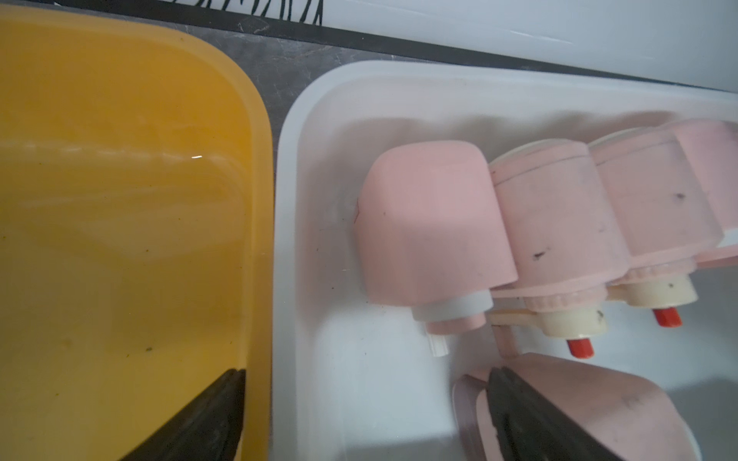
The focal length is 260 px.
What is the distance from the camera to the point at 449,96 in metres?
0.138

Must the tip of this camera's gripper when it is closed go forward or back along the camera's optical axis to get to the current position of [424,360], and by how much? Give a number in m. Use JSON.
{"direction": "forward", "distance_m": 0.063}

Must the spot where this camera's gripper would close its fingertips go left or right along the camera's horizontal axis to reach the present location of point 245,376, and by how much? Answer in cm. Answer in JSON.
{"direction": "left", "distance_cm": 4.2}

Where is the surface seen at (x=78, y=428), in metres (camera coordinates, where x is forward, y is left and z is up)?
(0.128, 0.144, -0.092)

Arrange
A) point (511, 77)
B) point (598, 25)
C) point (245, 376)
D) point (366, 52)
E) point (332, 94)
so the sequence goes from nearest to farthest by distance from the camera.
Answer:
point (245, 376) → point (332, 94) → point (511, 77) → point (366, 52) → point (598, 25)

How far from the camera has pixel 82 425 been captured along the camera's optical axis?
0.129 meters

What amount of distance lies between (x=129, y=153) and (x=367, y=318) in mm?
174

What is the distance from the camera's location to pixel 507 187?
0.120 m

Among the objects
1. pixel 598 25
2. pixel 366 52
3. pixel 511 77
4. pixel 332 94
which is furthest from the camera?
pixel 598 25

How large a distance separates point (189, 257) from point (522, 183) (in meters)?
0.184

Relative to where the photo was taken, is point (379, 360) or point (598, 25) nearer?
point (379, 360)

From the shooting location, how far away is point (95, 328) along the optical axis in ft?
0.456

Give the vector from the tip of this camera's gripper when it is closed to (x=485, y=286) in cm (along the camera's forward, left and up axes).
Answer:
(0.7, -4.7, 3.0)

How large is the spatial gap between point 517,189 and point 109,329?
0.221 meters

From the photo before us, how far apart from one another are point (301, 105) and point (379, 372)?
140mm

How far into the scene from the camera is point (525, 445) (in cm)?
7.9

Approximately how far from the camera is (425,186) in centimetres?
10.7

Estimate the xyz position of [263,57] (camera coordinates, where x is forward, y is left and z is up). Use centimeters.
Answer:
(20.0, 8.0, 12.8)

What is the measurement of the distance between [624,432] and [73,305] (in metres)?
0.261

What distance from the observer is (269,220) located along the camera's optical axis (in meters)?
0.098

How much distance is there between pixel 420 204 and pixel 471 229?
23 mm

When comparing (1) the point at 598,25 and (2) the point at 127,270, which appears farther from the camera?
(1) the point at 598,25

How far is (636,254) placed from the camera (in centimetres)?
12.5

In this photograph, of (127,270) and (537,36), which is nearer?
(127,270)

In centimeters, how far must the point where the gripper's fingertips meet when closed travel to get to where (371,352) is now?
6.1

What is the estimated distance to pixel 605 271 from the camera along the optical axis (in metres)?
0.104

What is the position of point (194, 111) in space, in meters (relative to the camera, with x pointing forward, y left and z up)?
(0.138, 0.092, 0.061)
